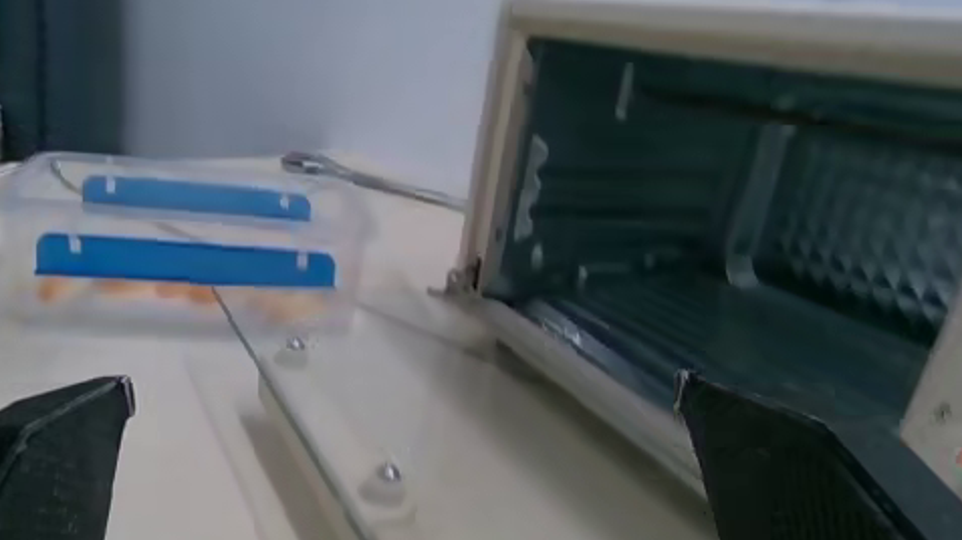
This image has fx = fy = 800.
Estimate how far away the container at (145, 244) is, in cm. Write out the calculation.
Actual size ≈ 18.5 cm
Edges: (4, 237), (361, 255)
Apparent size = √((361 − 4)² + (255 − 237)²) = 357 px
Distance from the camera = focal length × actual size / apparent size = 800 × 18.5 / 357 = 41.5 cm
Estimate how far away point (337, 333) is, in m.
0.463
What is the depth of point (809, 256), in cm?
48.2
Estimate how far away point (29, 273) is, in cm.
40.9
